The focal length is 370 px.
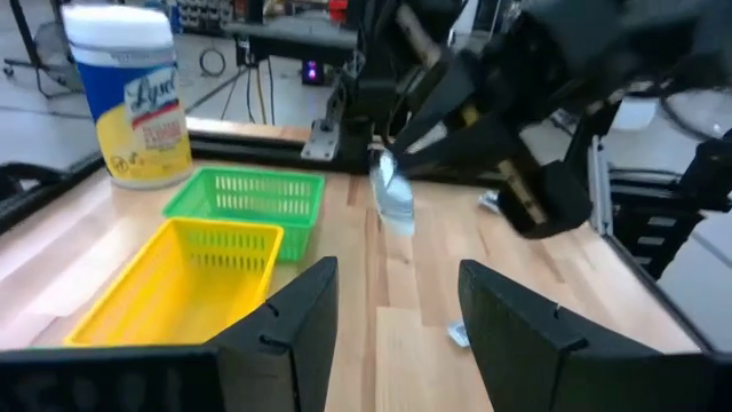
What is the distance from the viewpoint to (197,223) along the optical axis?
355mm

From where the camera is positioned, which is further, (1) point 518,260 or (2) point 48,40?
(2) point 48,40

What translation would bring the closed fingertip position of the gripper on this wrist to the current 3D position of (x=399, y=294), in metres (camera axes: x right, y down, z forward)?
(0.021, 0.068, 0.272)

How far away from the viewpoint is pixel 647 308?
40.0 centimetres

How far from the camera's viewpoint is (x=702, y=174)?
608mm

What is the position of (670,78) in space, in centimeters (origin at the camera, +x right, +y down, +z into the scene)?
(17.0, -7.4, 20.7)

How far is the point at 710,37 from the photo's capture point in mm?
188

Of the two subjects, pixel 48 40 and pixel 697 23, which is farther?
pixel 48 40

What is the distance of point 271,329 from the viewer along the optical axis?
0.212 feet

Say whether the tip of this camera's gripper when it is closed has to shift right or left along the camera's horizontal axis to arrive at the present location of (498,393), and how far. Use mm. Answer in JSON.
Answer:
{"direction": "right", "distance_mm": 19}

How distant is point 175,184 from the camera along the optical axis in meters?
0.518

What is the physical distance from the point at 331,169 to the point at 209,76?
151.21 inches

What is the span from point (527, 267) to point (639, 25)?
1.002 feet

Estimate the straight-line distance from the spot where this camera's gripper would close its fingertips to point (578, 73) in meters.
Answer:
0.152

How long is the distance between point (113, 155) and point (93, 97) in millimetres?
72

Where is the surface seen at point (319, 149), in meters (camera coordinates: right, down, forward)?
(-0.082, -0.100, 0.617)

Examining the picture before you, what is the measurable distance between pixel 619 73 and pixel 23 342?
17.69 inches

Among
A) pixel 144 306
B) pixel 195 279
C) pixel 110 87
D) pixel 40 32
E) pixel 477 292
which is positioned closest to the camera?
pixel 477 292

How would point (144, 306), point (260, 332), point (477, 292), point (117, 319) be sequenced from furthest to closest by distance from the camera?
point (144, 306), point (117, 319), point (477, 292), point (260, 332)

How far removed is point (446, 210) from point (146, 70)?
0.422 meters

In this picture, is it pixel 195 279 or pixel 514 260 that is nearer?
pixel 195 279

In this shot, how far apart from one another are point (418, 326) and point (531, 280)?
161mm

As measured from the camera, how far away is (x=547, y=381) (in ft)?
0.208

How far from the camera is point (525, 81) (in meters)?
0.223

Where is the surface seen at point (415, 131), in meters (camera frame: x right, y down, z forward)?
(0.027, -0.046, 0.218)

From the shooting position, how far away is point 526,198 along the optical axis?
24.1cm

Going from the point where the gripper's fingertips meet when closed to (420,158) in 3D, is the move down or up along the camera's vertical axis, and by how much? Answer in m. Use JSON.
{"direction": "up", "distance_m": 0.049}
